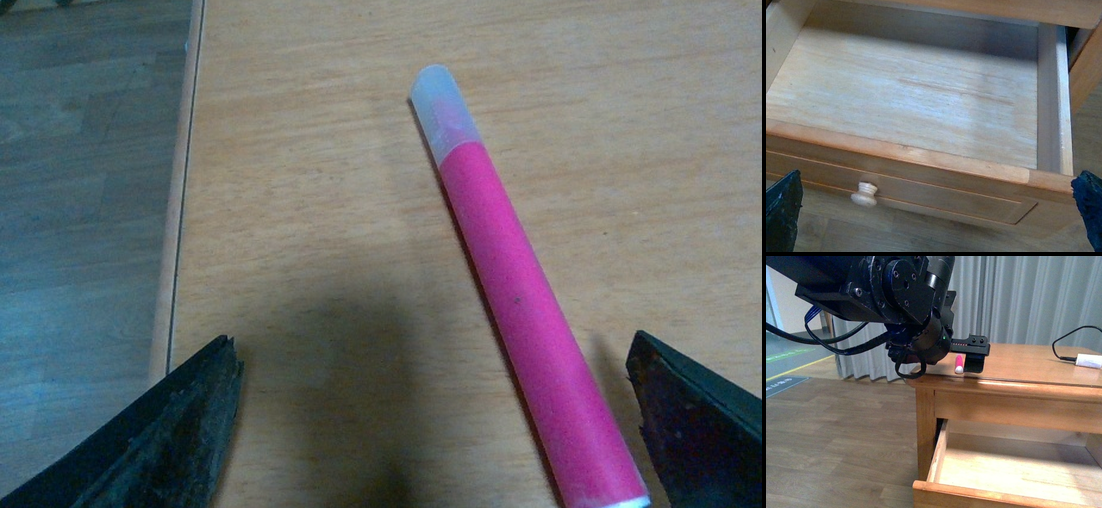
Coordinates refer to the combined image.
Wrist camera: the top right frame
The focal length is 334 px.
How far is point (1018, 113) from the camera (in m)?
0.396
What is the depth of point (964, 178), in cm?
24.9
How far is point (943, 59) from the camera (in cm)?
44.3
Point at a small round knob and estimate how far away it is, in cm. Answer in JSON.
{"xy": [864, 194], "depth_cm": 30.3}
